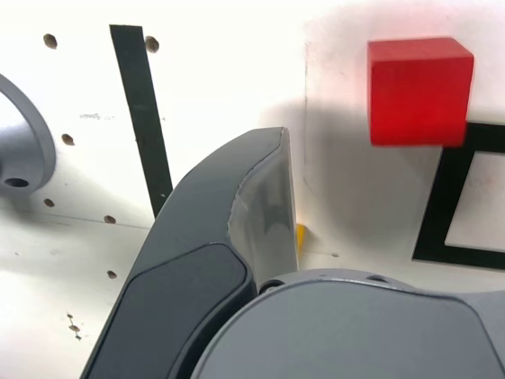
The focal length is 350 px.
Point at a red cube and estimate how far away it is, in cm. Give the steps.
Position in the image: (419, 77)
Opposite edges: (368, 92), (469, 92)
Size in pixels = 469 − 368 = 101 px
True size ≈ 3.9 cm
Depth = focal length × true size ÷ size in pixels = 350 × 3.9 ÷ 101 = 13.5 cm
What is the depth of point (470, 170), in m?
0.203
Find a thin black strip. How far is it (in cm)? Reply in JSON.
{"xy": [130, 55], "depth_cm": 20.1}
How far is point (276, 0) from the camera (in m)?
0.173
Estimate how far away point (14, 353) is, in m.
0.418
